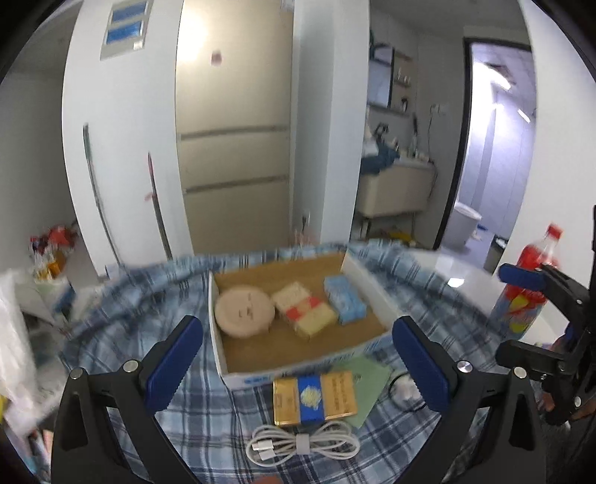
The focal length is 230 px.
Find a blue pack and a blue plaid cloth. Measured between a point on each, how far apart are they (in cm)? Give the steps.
Blue pack: at (343, 299), depth: about 33.4 cm
Blue plaid cloth: at (141, 297), depth: about 28.6 cm
Offset in the image plane: about 30.7 cm
Depth offset = 33.4 - 28.6 = 4.8 cm
Straight-line distance = sqrt(offset in the image plane^2 + depth offset^2) = sqrt(30.7^2 + 4.8^2) = 31.1 cm
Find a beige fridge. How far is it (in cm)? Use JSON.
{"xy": [232, 123], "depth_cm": 86.4}
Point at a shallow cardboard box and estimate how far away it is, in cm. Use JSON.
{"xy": [366, 287], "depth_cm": 36.1}
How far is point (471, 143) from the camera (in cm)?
217.3
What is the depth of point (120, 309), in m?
0.25
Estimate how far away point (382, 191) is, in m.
1.46
